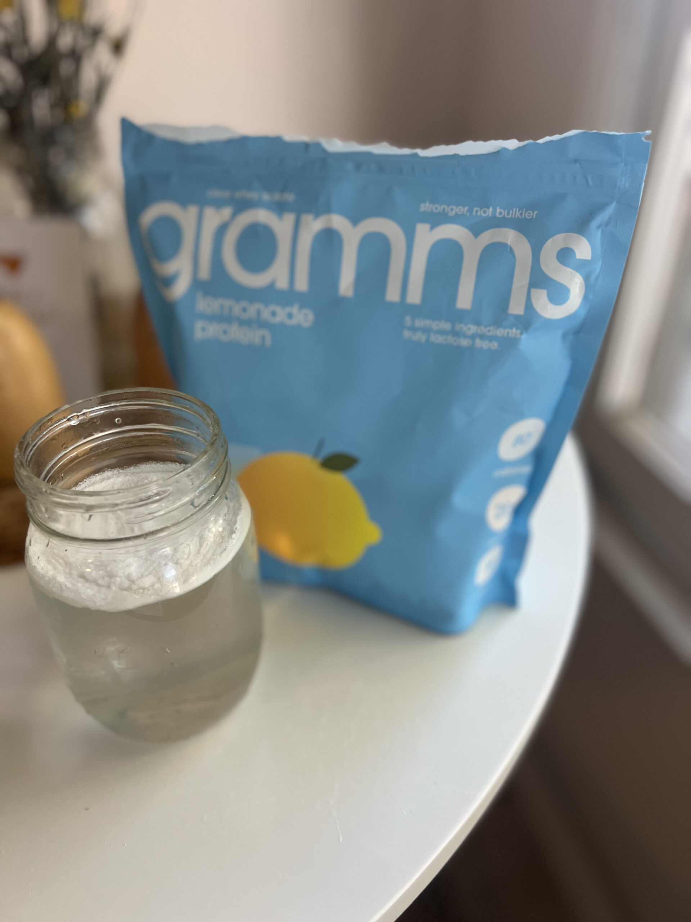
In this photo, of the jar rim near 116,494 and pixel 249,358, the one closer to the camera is the jar rim near 116,494.
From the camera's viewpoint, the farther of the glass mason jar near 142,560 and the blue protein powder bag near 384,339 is the blue protein powder bag.
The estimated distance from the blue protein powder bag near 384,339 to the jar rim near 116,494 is 12.8 cm.
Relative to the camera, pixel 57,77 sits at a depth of 48.4 cm.
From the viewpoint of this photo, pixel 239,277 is 40.6 cm away.
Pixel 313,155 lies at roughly 38.6 cm from the camera.
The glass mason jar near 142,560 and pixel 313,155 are 17.3 cm apart.
